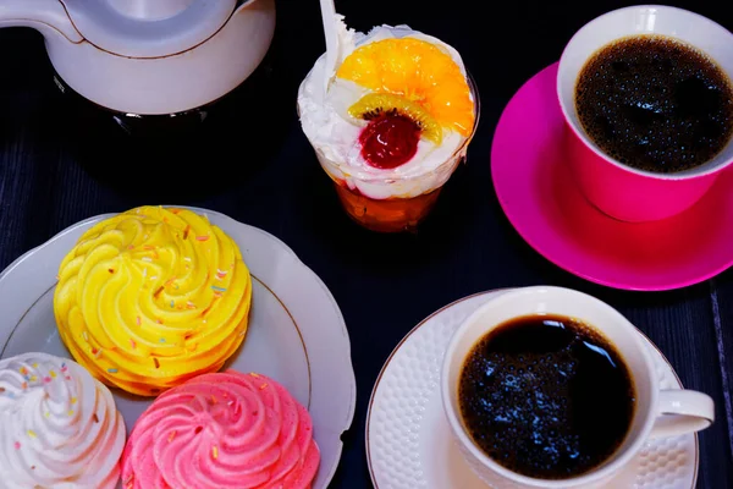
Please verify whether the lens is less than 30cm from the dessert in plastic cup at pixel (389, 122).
no
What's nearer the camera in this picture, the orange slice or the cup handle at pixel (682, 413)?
cup handle
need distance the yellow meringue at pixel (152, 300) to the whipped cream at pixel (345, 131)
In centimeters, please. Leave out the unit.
10.8
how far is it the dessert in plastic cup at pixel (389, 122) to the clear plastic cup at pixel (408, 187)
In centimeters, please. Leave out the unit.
2.9
